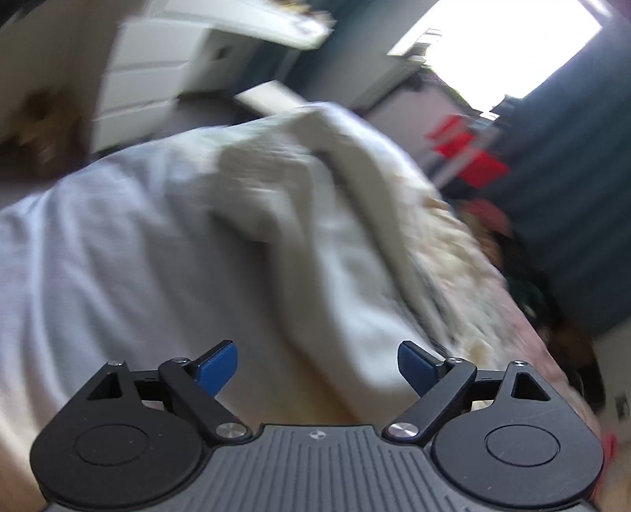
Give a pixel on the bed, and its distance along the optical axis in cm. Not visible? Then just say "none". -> column 465, row 252, 58.0cm
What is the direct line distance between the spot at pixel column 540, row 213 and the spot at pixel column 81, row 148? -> approx. 232.4cm
